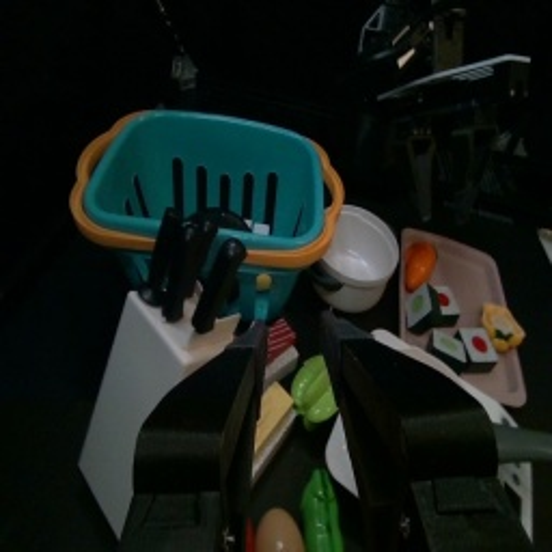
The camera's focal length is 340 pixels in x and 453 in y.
- Depth reading at pixel 367,229, in meters? Reply in plain English.
- Approximately 0.523m.
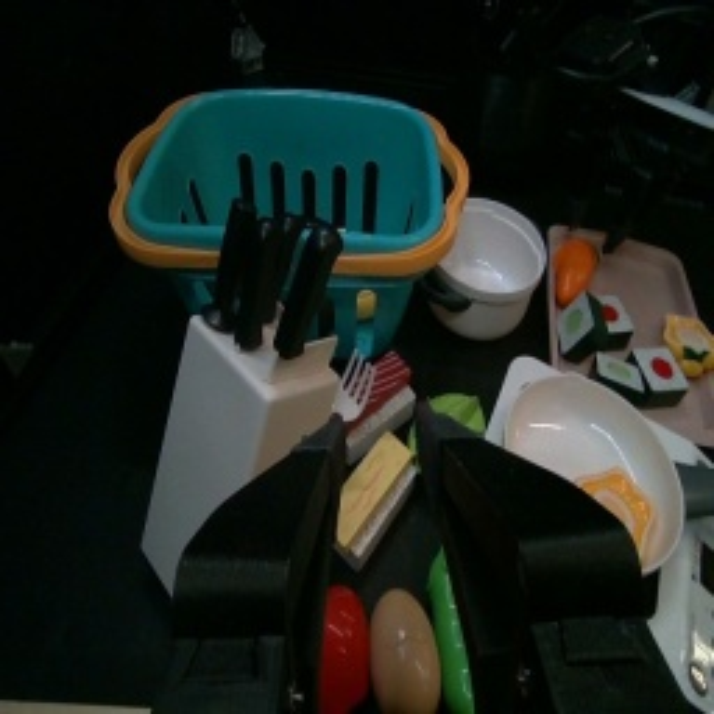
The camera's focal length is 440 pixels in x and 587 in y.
- Depth reading at the teal basket located at 291,182, in meters? Reply in plain English.
- Approximately 0.487m.
